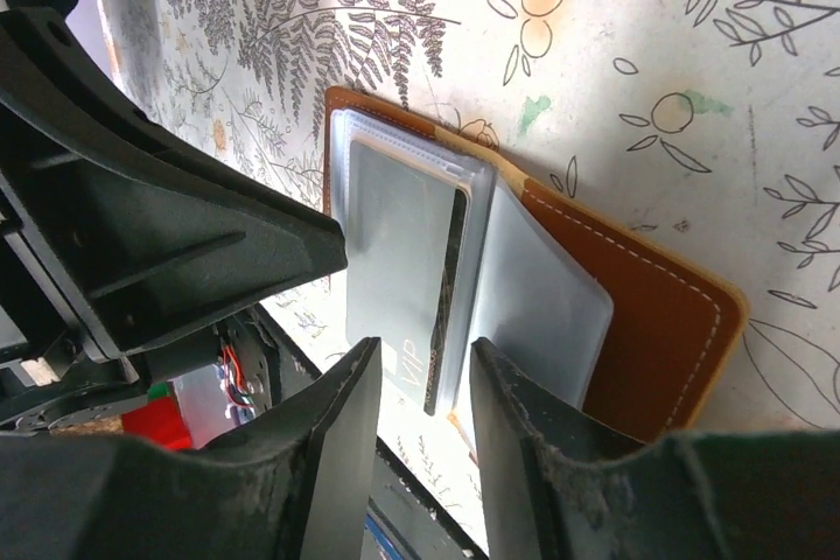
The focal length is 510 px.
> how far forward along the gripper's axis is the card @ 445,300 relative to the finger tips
That'd be 1.9 cm.
